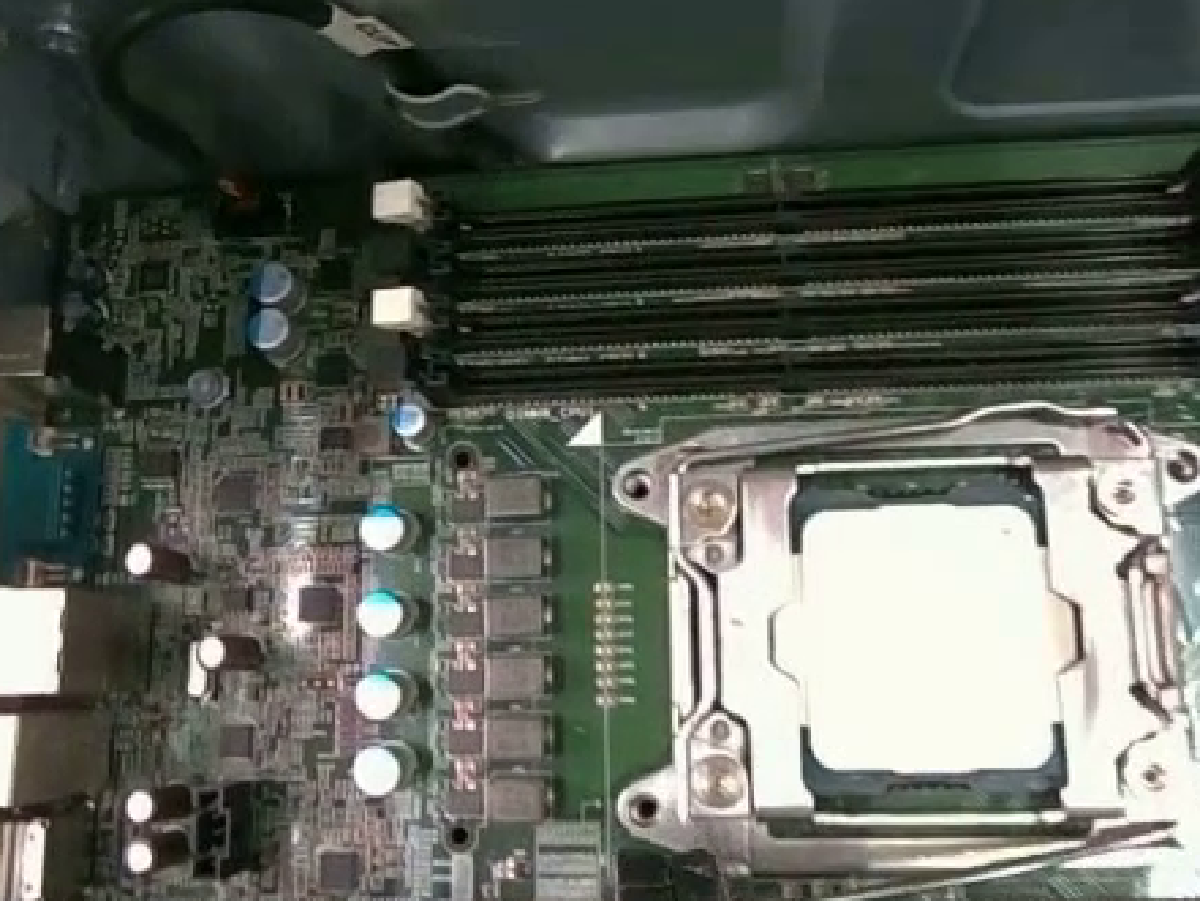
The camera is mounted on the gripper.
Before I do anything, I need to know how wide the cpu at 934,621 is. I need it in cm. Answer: Close to 4.8cm.
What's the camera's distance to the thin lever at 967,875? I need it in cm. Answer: About 17.4cm.
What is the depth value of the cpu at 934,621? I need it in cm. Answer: Close to 17.6cm.
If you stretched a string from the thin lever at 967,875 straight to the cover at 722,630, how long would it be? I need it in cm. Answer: I get 5.6cm.
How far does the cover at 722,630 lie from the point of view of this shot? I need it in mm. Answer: I'd estimate 182mm.
